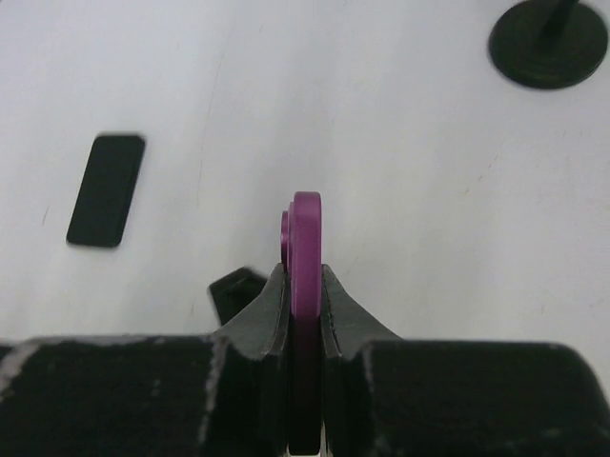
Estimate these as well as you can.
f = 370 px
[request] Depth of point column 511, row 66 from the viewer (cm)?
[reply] 38.6 cm
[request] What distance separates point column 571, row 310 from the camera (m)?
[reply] 0.320 m
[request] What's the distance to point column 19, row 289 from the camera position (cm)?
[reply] 43.8 cm
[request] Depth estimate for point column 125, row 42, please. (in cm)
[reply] 52.4 cm
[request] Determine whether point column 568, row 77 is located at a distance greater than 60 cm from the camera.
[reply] nope
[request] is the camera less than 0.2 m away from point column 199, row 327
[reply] nope
